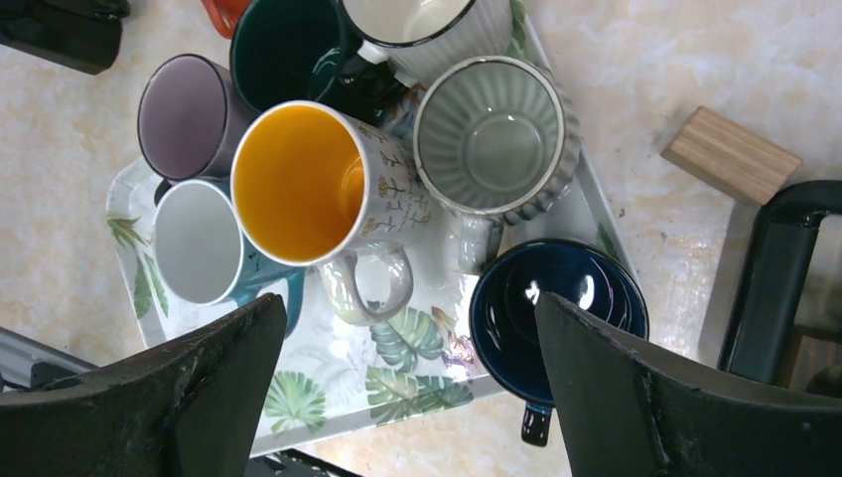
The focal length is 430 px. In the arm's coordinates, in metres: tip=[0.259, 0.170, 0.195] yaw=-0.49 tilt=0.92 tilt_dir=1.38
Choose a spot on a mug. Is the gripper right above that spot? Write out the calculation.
Mug: at (495, 138)
Spot straight below the gripper: (472, 279)
Error right in the picture ≈ -0.002 m
Error up in the picture ≈ 0.094 m
Picture right, in the arm's axes = (cos(yaw), sin(yaw)) = (cos(-0.49), sin(-0.49)) = (0.882, -0.471)
Picture up, in the arm's axes = (-sin(yaw), cos(yaw)) = (0.471, 0.882)
Move = error right × picture right + error up × picture up = -0.002 × (0.882, -0.471) + 0.094 × (0.471, 0.882) = (0.043, 0.084) m
Target = tip + move = (0.259, 0.170) + (0.043, 0.084) = (0.302, 0.254) m
Distance to move = √(0.043² + 0.084²) = 0.094 m
Lined up (within 0.02 m)? 0.094 ≥ 0.02, so no
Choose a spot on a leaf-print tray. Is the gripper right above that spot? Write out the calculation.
Leaf-print tray: at (366, 377)
Spot straight below the gripper: (472, 279)
Error right in the picture ≈ -0.112 m
Error up in the picture ≈ -0.092 m
Picture right, in the arm's axes = (cos(yaw), sin(yaw)) = (cos(-0.49), sin(-0.49)) = (0.882, -0.471)
Picture up, in the arm's axes = (-sin(yaw), cos(yaw)) = (0.471, 0.882)
Move = error right × picture right + error up × picture up = -0.112 × (0.882, -0.471) + (-0.092) × (0.471, 0.882) = (-0.142, -0.028) m
Target = tip + move = (0.259, 0.170) + (-0.142, -0.028) = (0.117, 0.142) m
Distance to move = √((-0.142)² + (-0.028)²) = 0.145 m
Lined up (within 0.02 m)? 0.145 ≥ 0.02, so no
